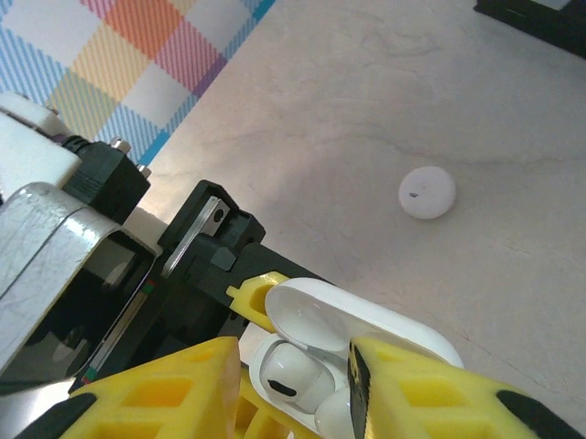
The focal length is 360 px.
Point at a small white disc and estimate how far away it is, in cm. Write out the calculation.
Pixel: (428, 187)
Endpoints: (398, 192), (455, 192)
Apparent size = 455 − 398 = 57 px
Physical size ≈ 4.8 cm
Distance = focal length × physical size ÷ apparent size = 360 × 4.8 ÷ 57 = 30.3 cm
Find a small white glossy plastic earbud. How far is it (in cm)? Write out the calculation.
Pixel: (294, 379)
Endpoints: (266, 359), (324, 399)
Apparent size = √((324 − 266)² + (399 − 359)²) = 70 px
Physical size ≈ 2.0 cm
Distance = focal length × physical size ÷ apparent size = 360 × 2.0 ÷ 70 = 10.3 cm
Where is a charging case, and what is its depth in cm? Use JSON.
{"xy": [316, 315], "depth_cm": 10.7}
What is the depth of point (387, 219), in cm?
35.0
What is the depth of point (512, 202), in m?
0.295
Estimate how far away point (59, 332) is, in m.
0.085
